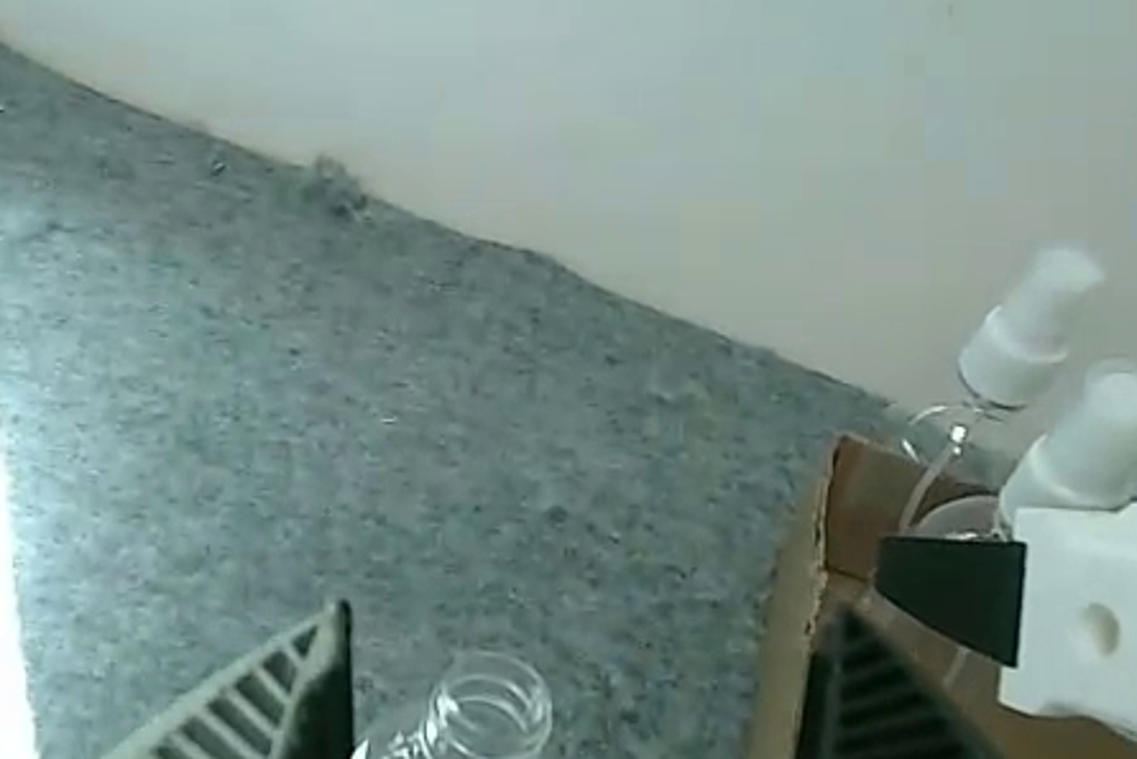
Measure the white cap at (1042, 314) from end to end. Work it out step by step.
Real size: about 4.3 cm
Edge pixels: (982, 396), (1088, 255)
Size in the image = sqrt((1088 - 982)^2 + (396 - 255)^2) = 176 px
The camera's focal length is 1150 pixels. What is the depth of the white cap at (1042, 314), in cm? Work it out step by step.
Distance = focal length * real size / size in the image = 1150 * 4.3 / 176 = 28.1 cm
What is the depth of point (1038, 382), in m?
0.300
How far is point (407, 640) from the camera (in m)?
0.340
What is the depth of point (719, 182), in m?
0.485
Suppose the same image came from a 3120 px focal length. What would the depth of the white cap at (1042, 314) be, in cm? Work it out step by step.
Distance = focal length * real size / size in the image = 3120 * 4.3 / 176 = 76.2 cm
